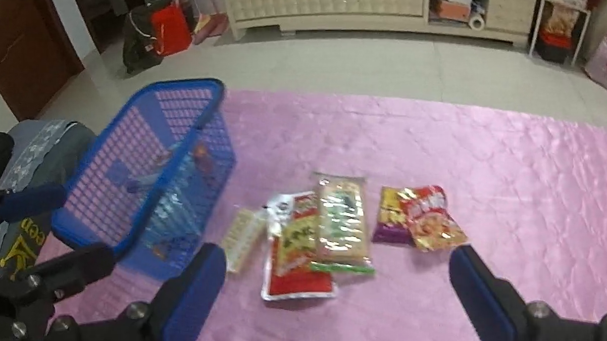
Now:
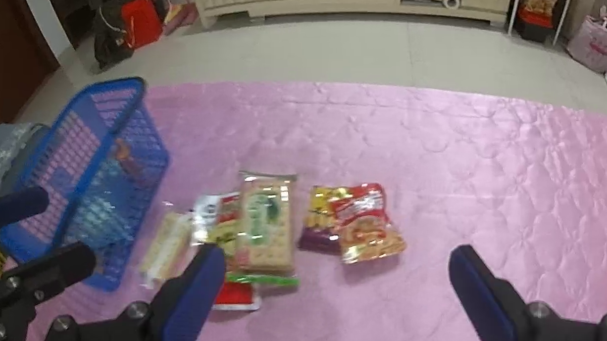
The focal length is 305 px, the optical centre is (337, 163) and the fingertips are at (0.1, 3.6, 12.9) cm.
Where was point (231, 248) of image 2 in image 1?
[311, 241]
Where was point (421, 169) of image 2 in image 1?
[472, 174]
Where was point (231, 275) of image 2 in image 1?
[313, 265]
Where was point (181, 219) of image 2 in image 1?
[256, 215]
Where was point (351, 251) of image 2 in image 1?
[422, 242]
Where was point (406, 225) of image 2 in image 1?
[464, 222]
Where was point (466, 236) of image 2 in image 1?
[513, 232]
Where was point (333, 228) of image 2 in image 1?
[405, 223]
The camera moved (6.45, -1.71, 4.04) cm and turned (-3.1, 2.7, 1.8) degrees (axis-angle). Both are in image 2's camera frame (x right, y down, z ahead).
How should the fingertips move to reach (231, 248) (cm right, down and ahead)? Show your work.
Same point in image 1: (311, 241)
Lens distortion: too large to triangulate
Depth ~ 28.2 cm
Right of the camera ~ -10.5 cm
Down from the camera ~ 8.4 cm
From the fingertips = (right, down, depth) - fingertips = (-10.5, 8.4, 28.2) - (0.1, 3.6, 12.9) = (-10.6, 4.8, 15.3) cm
Would closing now pinch that exact spot? no
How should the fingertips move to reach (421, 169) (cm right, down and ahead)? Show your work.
Same point in image 1: (472, 174)
Lens distortion: too large to triangulate
Depth ~ 34.0 cm
Right of the camera ~ 9.7 cm
Down from the camera ~ 0.6 cm
From the fingertips = (right, down, depth) - fingertips = (9.7, 0.6, 34.0) - (0.1, 3.6, 12.9) = (9.6, -3.0, 21.1) cm
Would closing now pinch that exact spot? no
